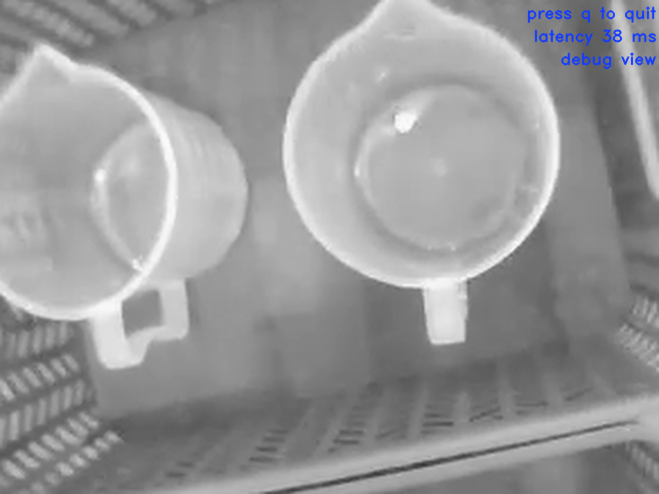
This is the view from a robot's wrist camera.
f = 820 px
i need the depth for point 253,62 Around 15.9 inches
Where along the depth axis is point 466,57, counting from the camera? Around 12.7 inches
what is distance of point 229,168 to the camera Around 14.8 inches
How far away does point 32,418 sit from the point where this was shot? Around 14.3 inches
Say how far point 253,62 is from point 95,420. Around 7.9 inches
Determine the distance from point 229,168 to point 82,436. Around 6.0 inches
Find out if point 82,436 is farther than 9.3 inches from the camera Yep
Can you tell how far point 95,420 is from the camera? Around 16.4 inches
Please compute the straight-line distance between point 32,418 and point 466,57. Around 9.9 inches
